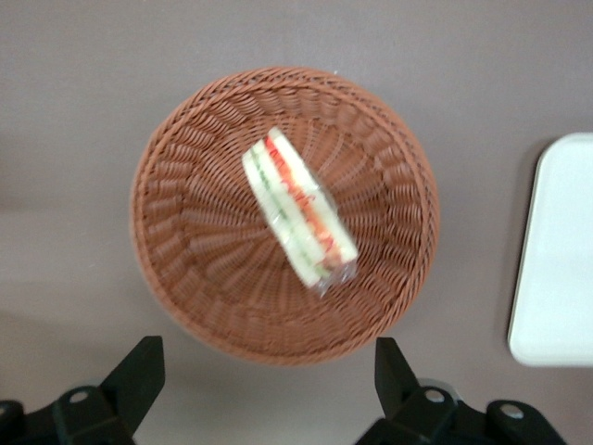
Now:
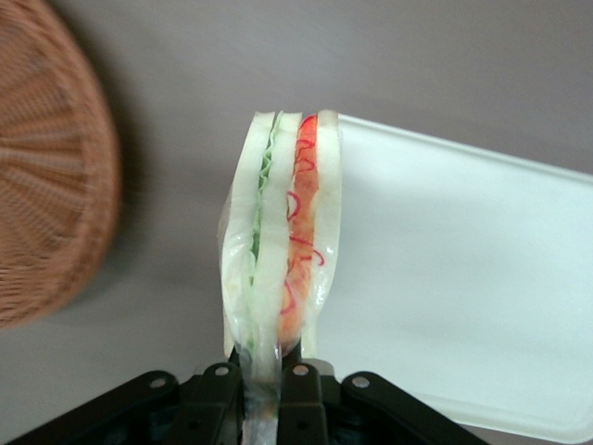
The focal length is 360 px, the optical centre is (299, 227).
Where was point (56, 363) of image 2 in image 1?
[345, 380]
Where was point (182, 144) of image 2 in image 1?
[444, 182]
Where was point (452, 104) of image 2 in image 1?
out of view
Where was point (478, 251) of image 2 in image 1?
out of view
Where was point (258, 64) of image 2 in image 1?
[500, 110]
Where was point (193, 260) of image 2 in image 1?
[456, 271]
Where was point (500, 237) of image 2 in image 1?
out of view
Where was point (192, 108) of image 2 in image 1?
[451, 154]
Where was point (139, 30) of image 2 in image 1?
[409, 106]
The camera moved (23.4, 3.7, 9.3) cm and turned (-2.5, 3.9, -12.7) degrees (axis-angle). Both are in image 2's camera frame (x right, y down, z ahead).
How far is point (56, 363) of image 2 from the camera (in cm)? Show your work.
Same point in image 1: (345, 380)
Lens distortion: small
Without the rotation = (345, 380) rotated by (2.5, -3.9, 12.7) degrees = (288, 365)
Parallax in x = 288 - 56 = 232 px
Pixels from centre = 288 - 299 = -11 px
Depth = (focal length * move right - pixels from centre * move ahead) / parallax = (360 * 23.4 - (-11) * 9.3) / 232 = (8424 - (-102.3)) / 232 = 8526.3 / 232 = 36.8 cm
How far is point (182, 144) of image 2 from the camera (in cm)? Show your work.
Same point in image 1: (444, 182)
Lens distortion: small
Without the rotation = (444, 182) rotated by (2.5, -3.9, 12.7) degrees = (425, 197)
Parallax in x = 425 - 182 = 243 px
Pixels from centre = 425 - 299 = 126 px
Depth = (focal length * move right - pixels from centre * move ahead) / parallax = (360 * 23.4 - 126 * 9.3) / 243 = (8424 - 1171.8) / 243 = 7252.2 / 243 = 29.8 cm
